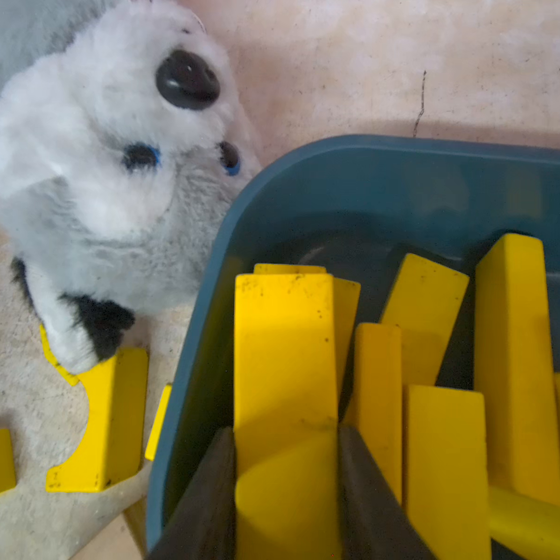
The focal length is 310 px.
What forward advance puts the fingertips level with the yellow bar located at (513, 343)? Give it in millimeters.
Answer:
29
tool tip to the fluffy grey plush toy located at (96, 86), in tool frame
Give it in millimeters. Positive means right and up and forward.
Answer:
[-63, +94, +55]
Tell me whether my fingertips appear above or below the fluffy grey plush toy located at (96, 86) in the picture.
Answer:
below
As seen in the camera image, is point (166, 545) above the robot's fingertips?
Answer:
no
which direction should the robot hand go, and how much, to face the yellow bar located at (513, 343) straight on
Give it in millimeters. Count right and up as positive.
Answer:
[+82, +17]
